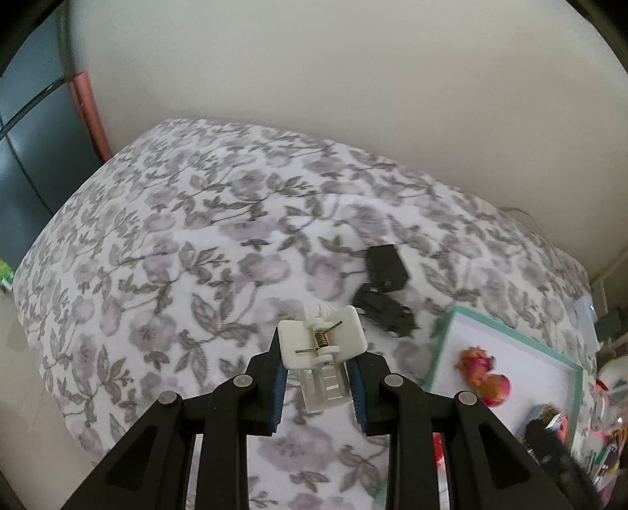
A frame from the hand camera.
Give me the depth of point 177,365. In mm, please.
The camera is 227 millimetres from point 177,365.
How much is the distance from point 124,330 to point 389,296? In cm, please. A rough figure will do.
35 centimetres or so.
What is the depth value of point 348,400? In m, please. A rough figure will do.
Close to 0.09 metres.
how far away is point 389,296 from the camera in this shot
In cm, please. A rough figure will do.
The camera is 29 centimetres from point 389,296.
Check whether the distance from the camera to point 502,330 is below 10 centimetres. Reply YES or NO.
NO
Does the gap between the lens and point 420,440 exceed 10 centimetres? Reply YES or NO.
NO
